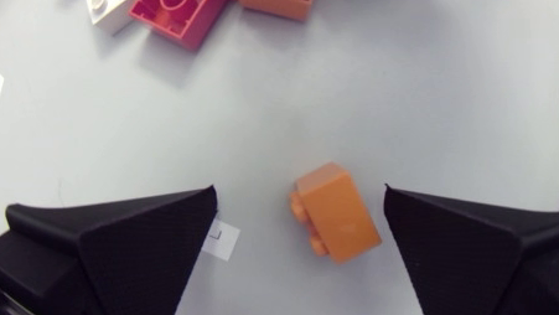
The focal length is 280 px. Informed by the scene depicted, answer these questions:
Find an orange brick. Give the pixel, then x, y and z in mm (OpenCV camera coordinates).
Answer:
(337, 215), at (19, 19, 89)

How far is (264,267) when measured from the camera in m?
0.129

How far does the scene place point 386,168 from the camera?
12.5 centimetres

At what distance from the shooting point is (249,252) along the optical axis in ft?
0.422

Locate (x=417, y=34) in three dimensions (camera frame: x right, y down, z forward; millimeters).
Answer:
(69, -60, 118)

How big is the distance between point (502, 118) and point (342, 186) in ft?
0.377

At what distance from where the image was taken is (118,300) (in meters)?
0.049

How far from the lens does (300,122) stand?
0.403 ft

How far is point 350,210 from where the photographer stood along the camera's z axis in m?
0.088

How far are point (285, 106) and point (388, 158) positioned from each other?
5.3cm

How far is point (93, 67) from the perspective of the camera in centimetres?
12.1

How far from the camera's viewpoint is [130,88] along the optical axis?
0.400 feet

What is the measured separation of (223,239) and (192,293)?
0.038 metres

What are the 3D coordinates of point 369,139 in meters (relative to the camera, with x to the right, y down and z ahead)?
(0.041, -0.008, 0.123)
